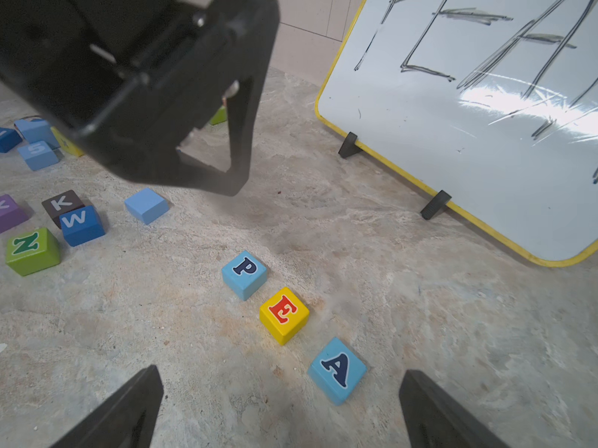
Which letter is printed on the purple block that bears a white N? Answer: The block that bears a white N is green, not purple.
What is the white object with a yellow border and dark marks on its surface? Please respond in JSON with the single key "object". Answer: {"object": "whiteboard"}
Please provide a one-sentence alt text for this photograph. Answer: Colourful lettered blocks lie on a mottled grey surface beside a whiteboard, with dark gripper parts visible at the edges of the view.
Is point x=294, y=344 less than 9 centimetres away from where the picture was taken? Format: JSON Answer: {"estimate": false}
